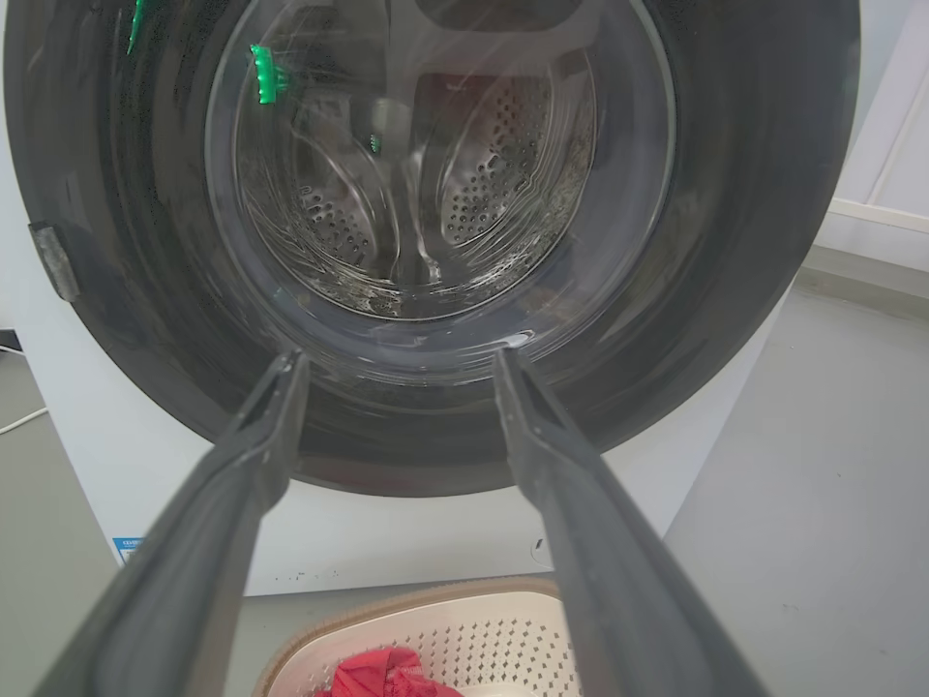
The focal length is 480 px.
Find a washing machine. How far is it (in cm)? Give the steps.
Position in the image: (261, 114)
Endpoints: (7, 297), (782, 297)
Size in the image = 782 - 7 = 775 px
Real size: about 53.7 cm
Distance from the camera = focal length * real size / size in the image = 480 * 53.7 / 775 = 33.3 cm
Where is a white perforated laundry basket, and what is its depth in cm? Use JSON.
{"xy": [485, 630], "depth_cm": 44.6}
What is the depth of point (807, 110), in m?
0.266
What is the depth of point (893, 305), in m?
1.291
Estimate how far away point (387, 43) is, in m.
0.303
